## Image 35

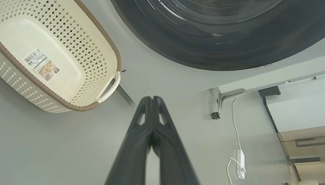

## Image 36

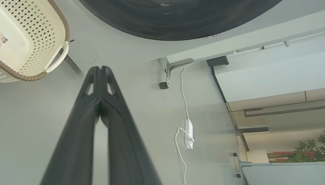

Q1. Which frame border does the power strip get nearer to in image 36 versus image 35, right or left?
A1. Left.

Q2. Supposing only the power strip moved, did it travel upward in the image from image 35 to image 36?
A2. Yes.

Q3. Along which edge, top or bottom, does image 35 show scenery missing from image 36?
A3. Top.

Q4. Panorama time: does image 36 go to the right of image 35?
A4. Yes.

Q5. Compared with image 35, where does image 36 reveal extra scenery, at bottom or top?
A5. Bottom.

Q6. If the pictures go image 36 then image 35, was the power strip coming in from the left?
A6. Yes.

